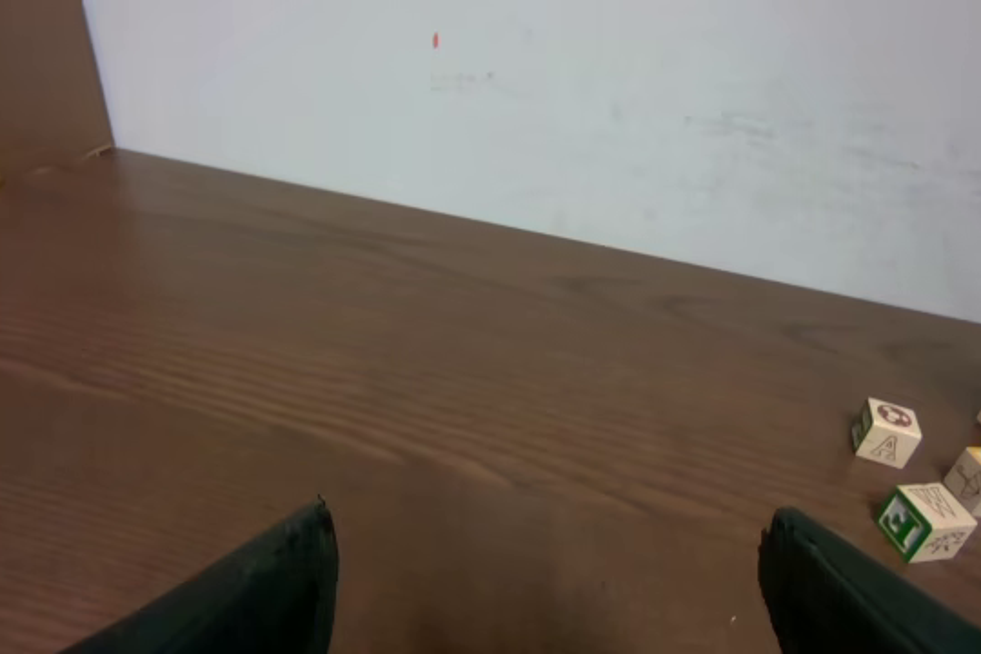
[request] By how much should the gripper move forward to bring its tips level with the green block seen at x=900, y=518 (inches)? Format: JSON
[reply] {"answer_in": 7}
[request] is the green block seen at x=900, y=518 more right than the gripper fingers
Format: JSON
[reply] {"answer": true}
